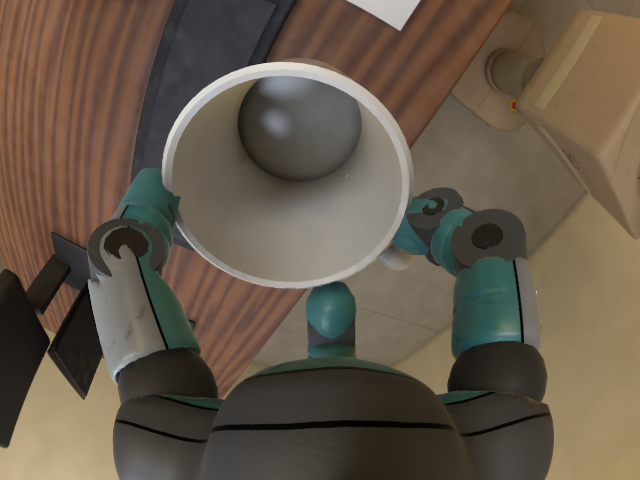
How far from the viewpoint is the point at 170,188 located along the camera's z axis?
9.2 centimetres

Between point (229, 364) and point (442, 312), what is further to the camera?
point (442, 312)

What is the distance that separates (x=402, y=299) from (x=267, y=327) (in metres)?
1.308

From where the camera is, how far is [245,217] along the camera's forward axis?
14.2 cm

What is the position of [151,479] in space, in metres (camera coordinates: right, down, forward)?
(-0.029, 0.042, 0.032)

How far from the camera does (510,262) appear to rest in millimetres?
63

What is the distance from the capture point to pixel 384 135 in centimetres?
9.9

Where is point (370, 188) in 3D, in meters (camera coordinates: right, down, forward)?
(0.024, -0.024, 0.134)

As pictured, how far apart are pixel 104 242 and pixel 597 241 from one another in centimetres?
207.4

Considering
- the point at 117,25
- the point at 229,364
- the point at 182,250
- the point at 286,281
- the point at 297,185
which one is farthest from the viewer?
the point at 229,364

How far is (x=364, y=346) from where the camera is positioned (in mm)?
2353

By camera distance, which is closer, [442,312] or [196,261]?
[196,261]

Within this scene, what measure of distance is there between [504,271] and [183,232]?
0.106m

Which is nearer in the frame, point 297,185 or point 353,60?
point 297,185

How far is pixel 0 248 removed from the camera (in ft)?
2.247

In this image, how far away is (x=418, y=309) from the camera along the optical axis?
6.649 ft

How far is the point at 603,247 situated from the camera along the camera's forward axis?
114.4 cm

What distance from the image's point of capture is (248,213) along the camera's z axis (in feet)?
0.478

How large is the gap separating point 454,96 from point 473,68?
130 millimetres

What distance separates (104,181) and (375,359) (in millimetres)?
2550

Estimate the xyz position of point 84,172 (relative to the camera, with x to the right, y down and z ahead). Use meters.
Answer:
(-0.560, -0.160, 0.521)

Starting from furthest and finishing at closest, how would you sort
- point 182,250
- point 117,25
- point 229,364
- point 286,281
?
point 229,364 → point 182,250 → point 117,25 → point 286,281

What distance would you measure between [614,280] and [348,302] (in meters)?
1.879
